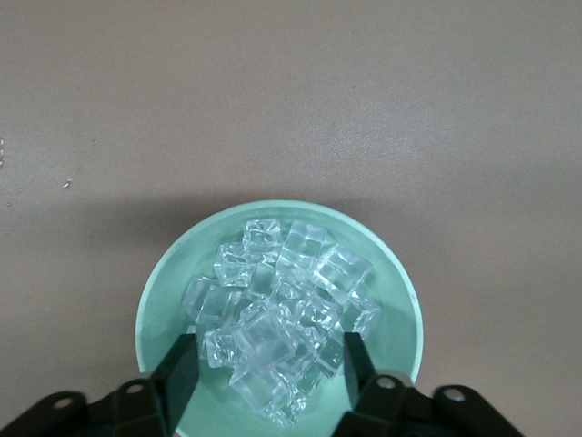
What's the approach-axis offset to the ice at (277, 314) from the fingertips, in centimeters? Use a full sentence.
Ignoring sideways offset, the ice at (277, 314) is ahead of the fingertips along the tool axis by 2.1 cm.
